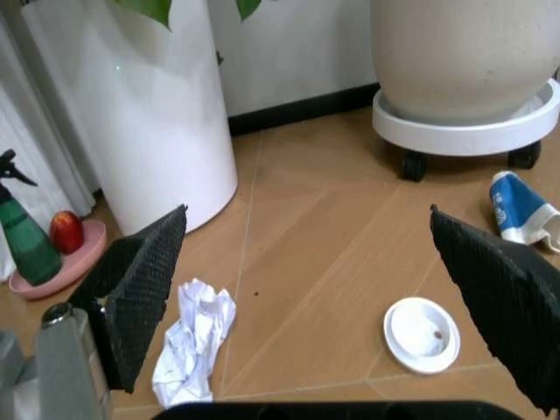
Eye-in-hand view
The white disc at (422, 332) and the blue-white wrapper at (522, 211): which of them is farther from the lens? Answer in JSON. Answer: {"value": "blue-white wrapper"}
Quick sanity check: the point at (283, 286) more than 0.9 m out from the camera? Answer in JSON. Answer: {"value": false}
